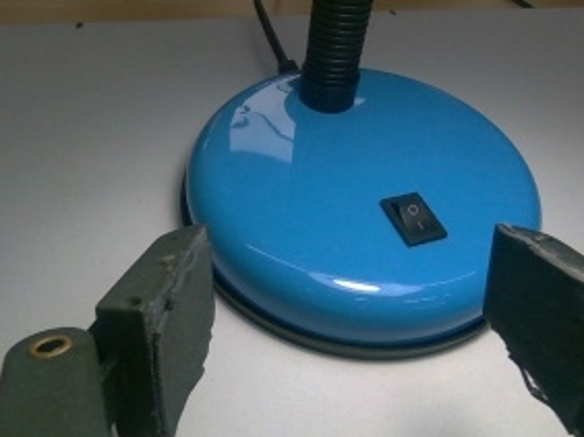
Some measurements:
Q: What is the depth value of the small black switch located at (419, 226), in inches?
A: 5.9
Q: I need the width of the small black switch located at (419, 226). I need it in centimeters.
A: 1.9
